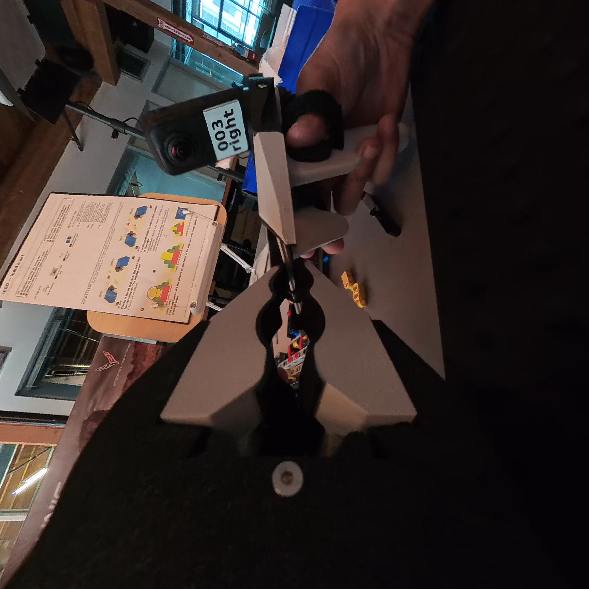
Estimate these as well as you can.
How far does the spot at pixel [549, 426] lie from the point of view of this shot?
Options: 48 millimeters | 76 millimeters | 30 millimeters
76 millimeters
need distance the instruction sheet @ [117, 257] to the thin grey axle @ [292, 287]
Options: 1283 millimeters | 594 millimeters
594 millimeters
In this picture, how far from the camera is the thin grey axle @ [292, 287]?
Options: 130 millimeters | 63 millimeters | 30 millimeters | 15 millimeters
130 millimeters
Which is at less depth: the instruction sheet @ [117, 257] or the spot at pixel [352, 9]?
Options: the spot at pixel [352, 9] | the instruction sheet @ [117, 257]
the spot at pixel [352, 9]
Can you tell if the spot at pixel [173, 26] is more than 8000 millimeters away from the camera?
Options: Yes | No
No
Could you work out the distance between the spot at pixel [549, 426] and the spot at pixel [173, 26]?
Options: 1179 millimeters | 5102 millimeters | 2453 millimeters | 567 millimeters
5102 millimeters
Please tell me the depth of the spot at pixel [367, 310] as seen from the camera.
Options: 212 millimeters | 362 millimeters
212 millimeters
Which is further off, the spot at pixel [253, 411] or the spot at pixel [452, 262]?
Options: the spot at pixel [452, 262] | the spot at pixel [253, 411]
the spot at pixel [452, 262]
